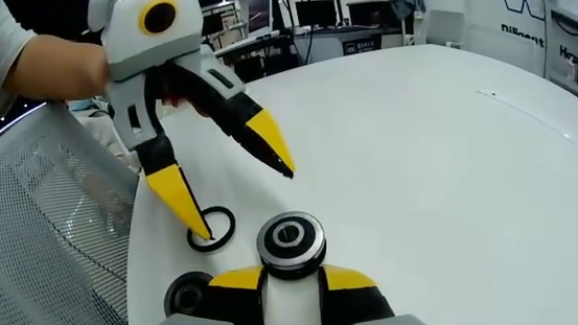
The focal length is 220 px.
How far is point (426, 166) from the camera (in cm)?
17.3
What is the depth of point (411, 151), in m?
0.196
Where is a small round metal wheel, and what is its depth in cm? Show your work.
Pixel: (291, 239)
Endpoints: (261, 257), (323, 233)
Apparent size = √((323 − 261)² + (257 − 233)²) = 66 px
Real size ≈ 3.9 cm
Distance = focal length × real size / apparent size = 220 × 3.9 / 66 = 13.0 cm
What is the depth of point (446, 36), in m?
1.438
